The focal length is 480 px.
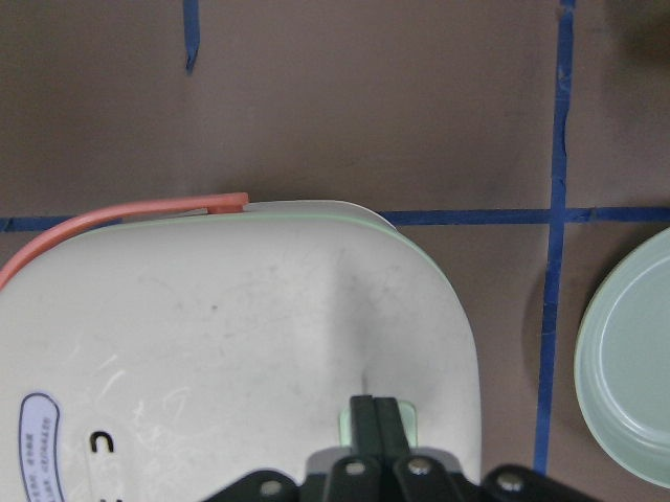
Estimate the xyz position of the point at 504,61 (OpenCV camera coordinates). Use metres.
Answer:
(0.107, -0.122, 0.316)

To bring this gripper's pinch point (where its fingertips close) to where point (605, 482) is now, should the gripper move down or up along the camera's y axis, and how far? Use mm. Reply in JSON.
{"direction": "down", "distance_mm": 119}

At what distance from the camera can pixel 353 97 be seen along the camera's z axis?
12.68 inches

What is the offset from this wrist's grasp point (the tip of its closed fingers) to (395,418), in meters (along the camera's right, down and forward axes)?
(0.005, -0.010, -0.019)

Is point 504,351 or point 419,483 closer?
point 419,483

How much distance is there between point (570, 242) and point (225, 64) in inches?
10.38

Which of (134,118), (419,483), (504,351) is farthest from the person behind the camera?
(504,351)

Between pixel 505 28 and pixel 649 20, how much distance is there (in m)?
0.093

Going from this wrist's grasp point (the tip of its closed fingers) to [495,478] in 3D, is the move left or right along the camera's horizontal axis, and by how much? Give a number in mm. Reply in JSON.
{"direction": "right", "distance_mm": 24}

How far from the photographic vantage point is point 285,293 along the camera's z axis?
15.7 centimetres

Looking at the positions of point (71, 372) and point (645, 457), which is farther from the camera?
point (645, 457)

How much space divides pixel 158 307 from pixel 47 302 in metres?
0.038

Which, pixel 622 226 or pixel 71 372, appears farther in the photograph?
pixel 622 226

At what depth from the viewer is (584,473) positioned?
0.365 metres

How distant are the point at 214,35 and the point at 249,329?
0.236 metres

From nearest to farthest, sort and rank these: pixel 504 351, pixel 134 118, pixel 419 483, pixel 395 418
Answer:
1. pixel 419 483
2. pixel 395 418
3. pixel 134 118
4. pixel 504 351

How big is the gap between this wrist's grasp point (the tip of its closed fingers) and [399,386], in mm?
16

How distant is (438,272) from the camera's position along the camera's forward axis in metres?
0.177

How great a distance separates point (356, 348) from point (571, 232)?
0.781ft

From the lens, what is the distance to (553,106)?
0.320 m

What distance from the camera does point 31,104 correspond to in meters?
0.326

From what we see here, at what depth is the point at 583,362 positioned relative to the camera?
330 mm

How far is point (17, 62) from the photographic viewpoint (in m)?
0.322

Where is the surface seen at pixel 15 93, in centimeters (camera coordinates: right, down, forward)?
(-22.1, -10.4, 32.5)

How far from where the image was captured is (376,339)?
6.25 inches

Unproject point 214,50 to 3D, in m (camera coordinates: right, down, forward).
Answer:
(-0.084, -0.130, 0.319)

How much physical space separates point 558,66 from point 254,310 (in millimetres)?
271
